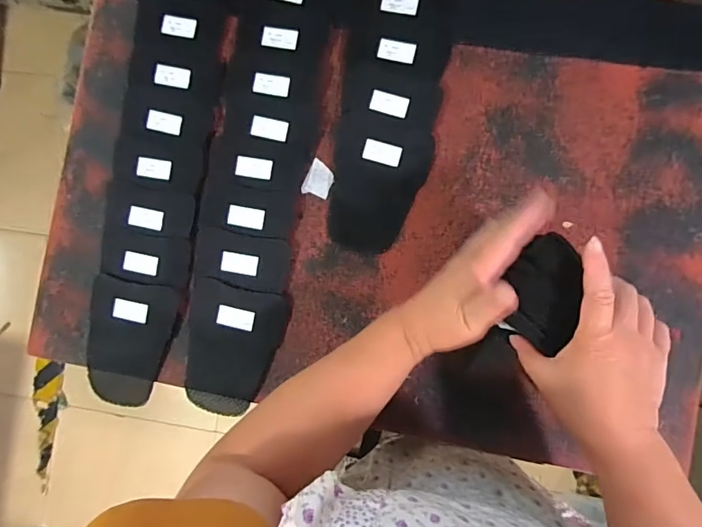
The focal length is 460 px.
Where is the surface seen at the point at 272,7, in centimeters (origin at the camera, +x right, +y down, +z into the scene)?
(-8.7, -28.3, 51.3)

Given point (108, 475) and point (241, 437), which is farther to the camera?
point (108, 475)

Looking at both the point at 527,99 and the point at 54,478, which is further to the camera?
the point at 54,478

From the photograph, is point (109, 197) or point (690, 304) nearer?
point (690, 304)

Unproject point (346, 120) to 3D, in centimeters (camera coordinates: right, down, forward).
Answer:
(-0.5, -15.3, 49.6)

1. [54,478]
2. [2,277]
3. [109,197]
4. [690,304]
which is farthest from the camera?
[2,277]

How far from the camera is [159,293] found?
0.501 meters

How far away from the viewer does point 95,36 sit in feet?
1.748

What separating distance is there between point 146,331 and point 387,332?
0.274 metres

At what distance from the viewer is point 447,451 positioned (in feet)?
1.639

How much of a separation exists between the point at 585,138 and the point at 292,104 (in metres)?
0.309

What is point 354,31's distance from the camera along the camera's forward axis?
50.0 centimetres

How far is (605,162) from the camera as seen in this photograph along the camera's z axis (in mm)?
471

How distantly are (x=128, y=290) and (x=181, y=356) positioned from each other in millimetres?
93

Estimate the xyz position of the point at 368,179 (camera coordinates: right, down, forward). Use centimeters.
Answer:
(1.8, -9.0, 49.2)

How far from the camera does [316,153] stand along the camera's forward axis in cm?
50.3

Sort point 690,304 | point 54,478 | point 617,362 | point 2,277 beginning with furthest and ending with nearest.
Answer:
1. point 2,277
2. point 54,478
3. point 690,304
4. point 617,362

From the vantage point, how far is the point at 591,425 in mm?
343

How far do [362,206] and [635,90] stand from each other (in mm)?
302

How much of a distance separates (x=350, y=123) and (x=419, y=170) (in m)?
0.089

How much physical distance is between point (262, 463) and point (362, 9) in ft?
1.512

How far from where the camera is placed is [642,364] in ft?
1.123

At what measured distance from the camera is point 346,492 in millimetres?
322
